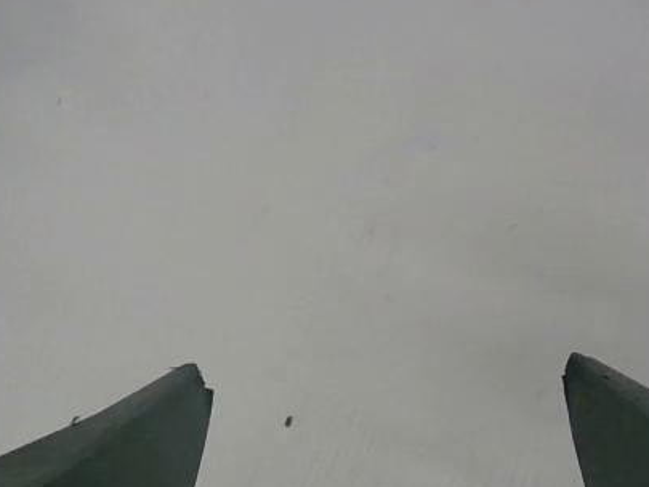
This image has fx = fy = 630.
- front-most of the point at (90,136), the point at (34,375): The point at (34,375)
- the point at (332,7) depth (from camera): 49.0cm
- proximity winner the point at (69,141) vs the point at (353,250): The point at (353,250)
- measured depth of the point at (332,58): 46.6cm
